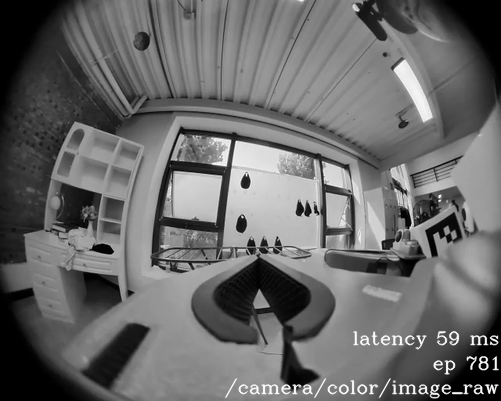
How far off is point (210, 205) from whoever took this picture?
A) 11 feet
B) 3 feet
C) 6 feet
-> C)
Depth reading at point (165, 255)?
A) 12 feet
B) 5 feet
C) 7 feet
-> B)
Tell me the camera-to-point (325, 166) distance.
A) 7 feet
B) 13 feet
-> A)
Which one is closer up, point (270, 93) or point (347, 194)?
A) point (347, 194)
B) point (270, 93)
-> B)
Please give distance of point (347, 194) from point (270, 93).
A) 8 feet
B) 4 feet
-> A)
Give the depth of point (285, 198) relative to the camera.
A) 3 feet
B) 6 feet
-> B)
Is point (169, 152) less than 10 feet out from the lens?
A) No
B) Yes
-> B)
